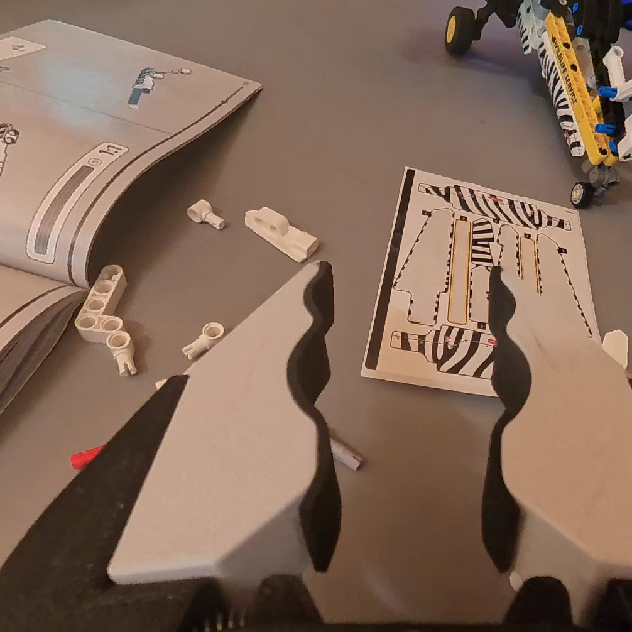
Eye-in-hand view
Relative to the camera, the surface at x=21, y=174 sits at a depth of twenty-one centimetres.
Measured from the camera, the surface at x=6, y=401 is nineteen centimetres away.
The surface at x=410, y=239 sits twenty-five centimetres from the camera.
